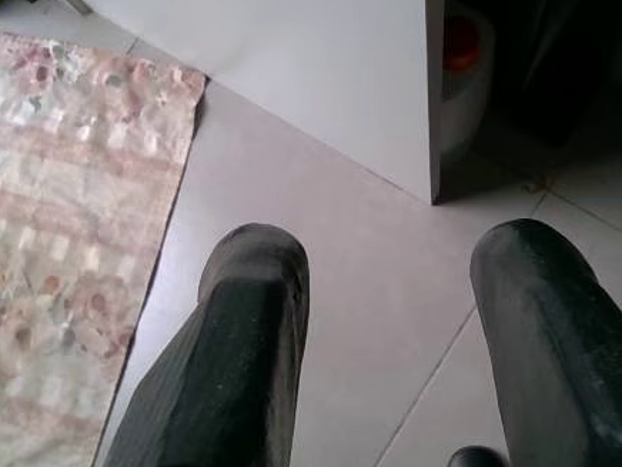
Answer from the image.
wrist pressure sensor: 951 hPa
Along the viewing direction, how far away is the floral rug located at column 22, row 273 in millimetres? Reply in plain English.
790 mm, roughly.

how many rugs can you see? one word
One

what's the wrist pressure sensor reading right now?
The wrist pressure sensor reads 951 hPa.

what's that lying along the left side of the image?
It's a rug with a faded pink and beige floral pattern.

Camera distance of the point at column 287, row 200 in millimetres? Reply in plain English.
727 mm from the camera.

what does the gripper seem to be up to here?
Hovering open over the floor, holding nothing

